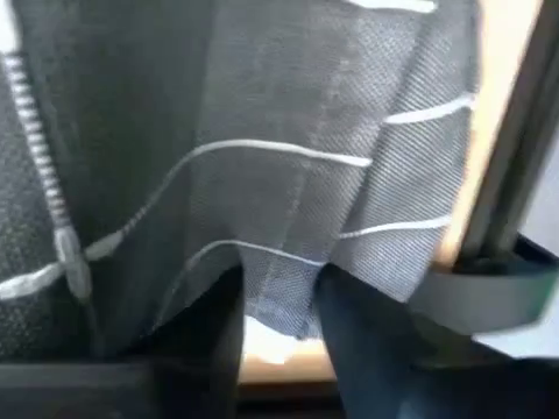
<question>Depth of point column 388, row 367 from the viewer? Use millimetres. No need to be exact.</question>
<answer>64 mm</answer>
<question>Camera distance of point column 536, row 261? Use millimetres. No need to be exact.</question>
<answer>135 mm</answer>
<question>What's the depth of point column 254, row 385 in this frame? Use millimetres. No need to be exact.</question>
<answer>148 mm</answer>
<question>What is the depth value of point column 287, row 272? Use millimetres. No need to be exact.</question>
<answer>112 mm</answer>
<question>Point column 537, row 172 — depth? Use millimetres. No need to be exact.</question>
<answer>127 mm</answer>
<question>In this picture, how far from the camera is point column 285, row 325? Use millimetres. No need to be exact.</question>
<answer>119 mm</answer>
